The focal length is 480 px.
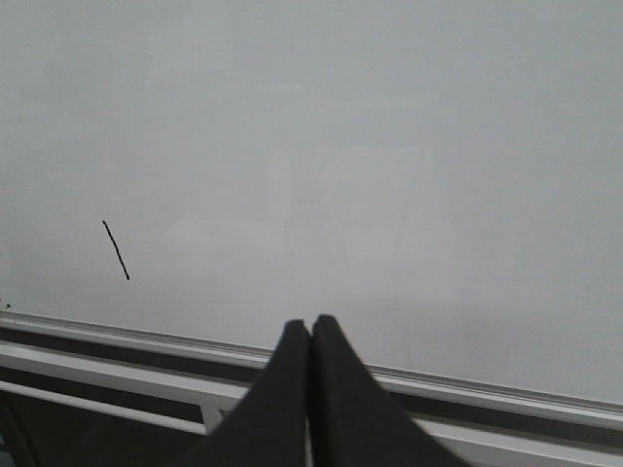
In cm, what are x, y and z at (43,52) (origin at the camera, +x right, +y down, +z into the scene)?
(-19.8, -12.5, 35.0)

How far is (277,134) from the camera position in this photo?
32.1cm

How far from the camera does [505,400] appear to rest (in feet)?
1.10

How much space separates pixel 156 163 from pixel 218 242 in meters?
0.07

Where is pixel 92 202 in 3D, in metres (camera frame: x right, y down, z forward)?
(-0.180, -0.017, 0.389)

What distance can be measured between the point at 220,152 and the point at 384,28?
139mm

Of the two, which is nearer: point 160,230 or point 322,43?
point 322,43

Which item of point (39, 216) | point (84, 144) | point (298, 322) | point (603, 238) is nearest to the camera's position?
point (298, 322)

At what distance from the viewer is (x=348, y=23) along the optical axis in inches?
11.05

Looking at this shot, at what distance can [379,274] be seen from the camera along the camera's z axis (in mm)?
337

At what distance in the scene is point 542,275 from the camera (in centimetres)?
30.1

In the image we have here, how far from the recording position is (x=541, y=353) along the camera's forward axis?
32.2 cm

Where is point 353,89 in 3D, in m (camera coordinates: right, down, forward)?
(0.024, -0.083, 0.294)

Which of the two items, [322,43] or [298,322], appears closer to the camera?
[298,322]

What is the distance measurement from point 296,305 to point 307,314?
1.1 centimetres

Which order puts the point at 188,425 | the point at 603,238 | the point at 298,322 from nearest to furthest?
1. the point at 298,322
2. the point at 603,238
3. the point at 188,425

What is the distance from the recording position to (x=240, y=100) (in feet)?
1.05

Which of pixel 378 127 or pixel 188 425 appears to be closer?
pixel 378 127

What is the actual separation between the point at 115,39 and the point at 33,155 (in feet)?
0.42

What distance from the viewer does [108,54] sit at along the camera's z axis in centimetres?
33.5

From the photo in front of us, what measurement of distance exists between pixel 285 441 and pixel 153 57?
31.5 centimetres

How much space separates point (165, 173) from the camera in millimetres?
358

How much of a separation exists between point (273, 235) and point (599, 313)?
0.22 metres
